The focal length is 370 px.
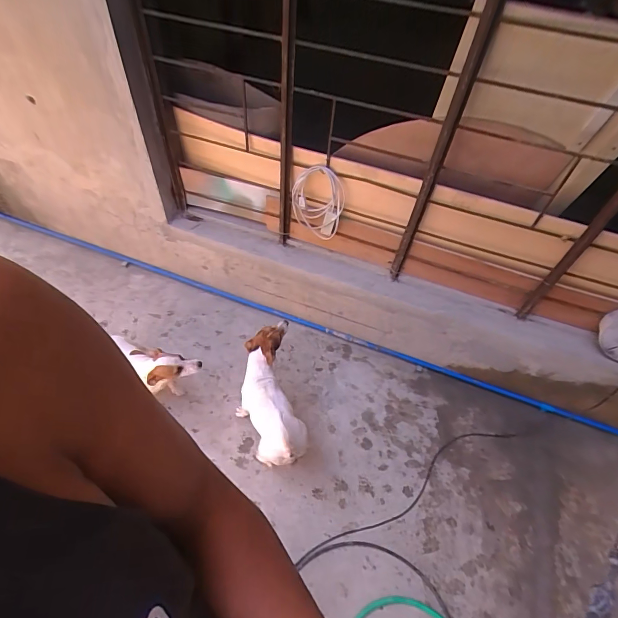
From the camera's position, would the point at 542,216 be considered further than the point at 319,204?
No

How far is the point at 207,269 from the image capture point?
1.83 meters

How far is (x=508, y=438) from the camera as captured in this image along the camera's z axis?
1.56 metres

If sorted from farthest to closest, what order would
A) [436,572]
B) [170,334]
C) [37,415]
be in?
[170,334] → [436,572] → [37,415]

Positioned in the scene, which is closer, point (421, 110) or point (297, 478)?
point (421, 110)

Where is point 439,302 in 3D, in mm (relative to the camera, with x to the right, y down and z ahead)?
(535, -25, 1514)

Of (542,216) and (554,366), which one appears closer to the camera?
(542,216)

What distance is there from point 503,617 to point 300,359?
1.15 m

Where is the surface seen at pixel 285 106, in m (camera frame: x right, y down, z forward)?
(-0.076, -0.659, 1.202)

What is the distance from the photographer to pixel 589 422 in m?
1.55

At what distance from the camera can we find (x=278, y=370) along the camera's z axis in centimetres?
172.4

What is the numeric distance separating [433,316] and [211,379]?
3.300ft

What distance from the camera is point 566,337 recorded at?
4.592 feet

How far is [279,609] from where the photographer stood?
1.039 ft

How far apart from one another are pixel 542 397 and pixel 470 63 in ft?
4.25

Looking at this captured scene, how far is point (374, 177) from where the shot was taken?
127.3 centimetres

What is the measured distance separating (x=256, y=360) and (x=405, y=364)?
29.37 inches

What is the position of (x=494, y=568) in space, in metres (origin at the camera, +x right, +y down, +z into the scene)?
(0.642, 0.896, 1.274)

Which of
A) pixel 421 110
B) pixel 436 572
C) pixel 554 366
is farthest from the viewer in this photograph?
pixel 554 366

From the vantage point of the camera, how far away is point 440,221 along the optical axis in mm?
1315

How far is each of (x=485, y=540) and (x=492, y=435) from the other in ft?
1.33

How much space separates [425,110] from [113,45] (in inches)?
37.20

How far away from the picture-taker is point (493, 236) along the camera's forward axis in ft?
4.21
